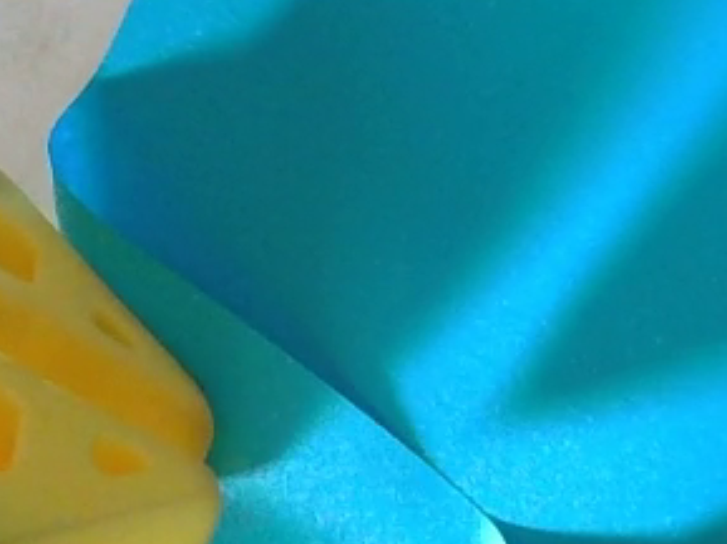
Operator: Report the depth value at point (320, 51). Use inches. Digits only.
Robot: 4.1
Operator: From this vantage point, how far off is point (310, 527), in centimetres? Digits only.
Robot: 10.3
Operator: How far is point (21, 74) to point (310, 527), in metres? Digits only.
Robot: 0.067
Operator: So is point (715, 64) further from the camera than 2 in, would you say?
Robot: yes
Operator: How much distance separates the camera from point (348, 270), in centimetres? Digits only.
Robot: 10.2
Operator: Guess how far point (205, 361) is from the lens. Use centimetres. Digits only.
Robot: 11.0
